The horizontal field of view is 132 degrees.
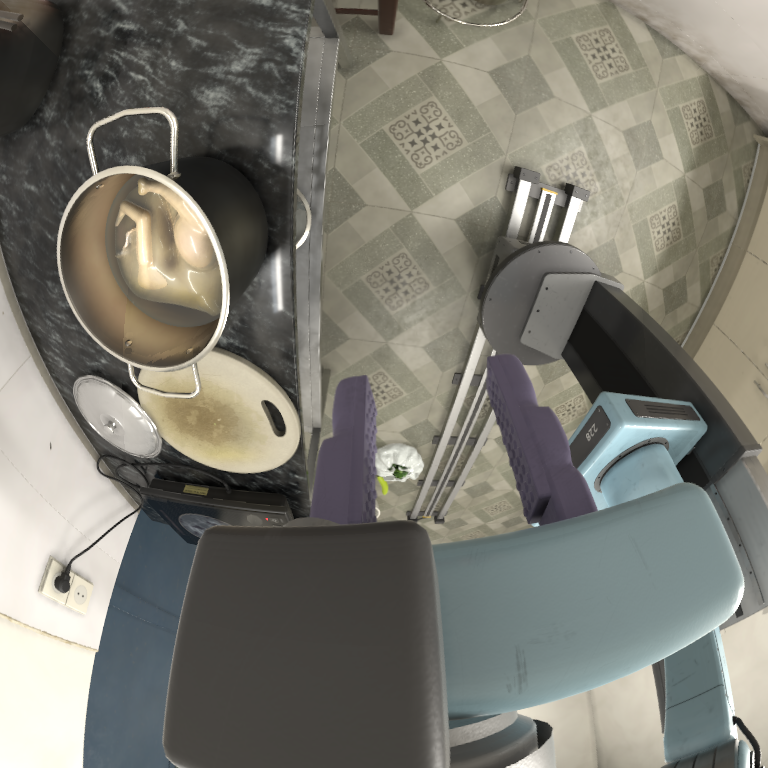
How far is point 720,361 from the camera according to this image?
0.986m

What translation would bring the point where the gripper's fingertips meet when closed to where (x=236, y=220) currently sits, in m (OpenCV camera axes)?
(-0.118, -0.137, 0.114)

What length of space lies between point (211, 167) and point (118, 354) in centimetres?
19.8

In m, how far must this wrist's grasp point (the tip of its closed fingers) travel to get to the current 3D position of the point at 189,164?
0.265

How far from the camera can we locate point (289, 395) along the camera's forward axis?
0.468 metres

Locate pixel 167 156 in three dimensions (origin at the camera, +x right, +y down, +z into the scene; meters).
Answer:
(-0.230, -0.241, 0.243)

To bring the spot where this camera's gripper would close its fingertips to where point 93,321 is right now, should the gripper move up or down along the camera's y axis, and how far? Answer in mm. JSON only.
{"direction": "up", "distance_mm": 65}

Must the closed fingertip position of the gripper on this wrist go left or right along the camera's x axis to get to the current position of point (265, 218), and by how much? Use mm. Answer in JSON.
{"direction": "left", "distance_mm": 117}

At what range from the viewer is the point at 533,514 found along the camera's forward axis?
0.074 metres

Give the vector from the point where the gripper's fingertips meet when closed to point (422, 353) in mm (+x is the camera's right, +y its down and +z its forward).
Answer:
(160, -126, 1225)

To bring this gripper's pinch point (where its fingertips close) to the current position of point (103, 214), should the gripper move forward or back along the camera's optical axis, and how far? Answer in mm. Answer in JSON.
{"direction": "forward", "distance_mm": 95}

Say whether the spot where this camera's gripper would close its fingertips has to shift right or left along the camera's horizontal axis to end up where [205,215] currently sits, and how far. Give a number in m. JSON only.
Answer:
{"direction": "left", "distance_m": 0.117}

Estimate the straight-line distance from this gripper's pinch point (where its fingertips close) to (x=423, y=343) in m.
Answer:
1.214

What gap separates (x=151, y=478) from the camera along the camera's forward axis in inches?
25.27

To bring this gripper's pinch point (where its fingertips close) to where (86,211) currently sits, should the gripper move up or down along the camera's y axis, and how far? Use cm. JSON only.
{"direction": "up", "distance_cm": 15.6}

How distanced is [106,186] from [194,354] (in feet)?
0.591

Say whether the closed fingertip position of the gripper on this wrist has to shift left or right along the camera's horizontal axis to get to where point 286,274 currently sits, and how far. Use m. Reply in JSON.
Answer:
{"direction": "left", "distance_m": 0.105}

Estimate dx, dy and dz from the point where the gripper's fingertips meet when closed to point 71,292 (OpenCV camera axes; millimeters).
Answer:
(-293, -89, 90)

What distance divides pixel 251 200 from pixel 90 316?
0.199 meters

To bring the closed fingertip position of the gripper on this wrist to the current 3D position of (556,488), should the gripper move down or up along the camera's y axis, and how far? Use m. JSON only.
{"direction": "down", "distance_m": 0.022}
